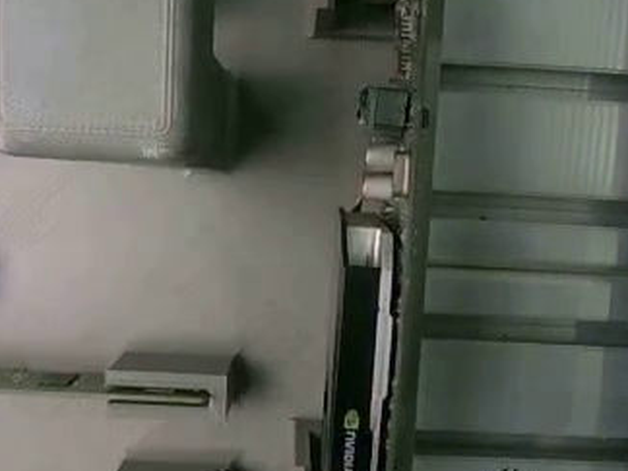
### For this image, determine the depth of the surface at (x=586, y=61).
Roughly 241 mm

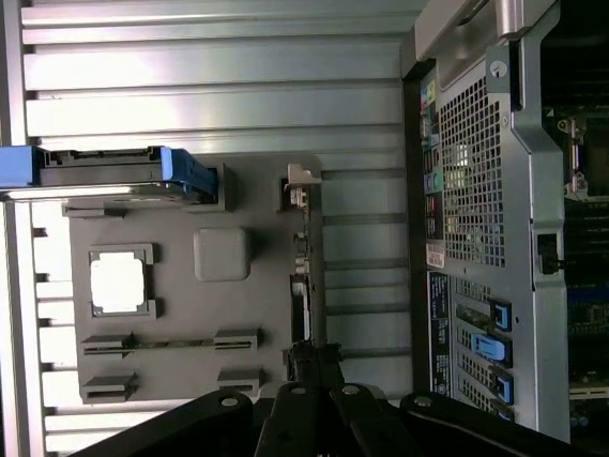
### For this image, determine the depth of the surface at (x=139, y=24).
Roughly 364 mm

